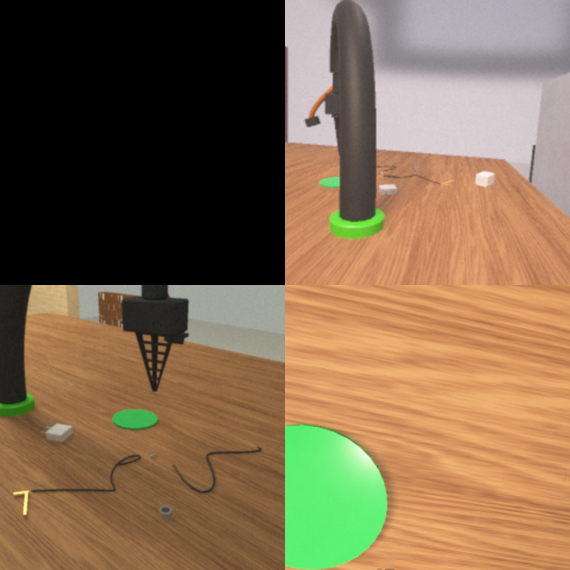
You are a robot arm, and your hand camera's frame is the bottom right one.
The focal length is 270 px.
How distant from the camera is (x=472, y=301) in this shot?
141mm

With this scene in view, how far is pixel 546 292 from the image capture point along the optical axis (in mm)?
147

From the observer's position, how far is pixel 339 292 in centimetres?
12.8

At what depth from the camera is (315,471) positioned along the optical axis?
138 mm

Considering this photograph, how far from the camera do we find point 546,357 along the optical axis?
0.154 meters

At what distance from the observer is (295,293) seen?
0.124 m
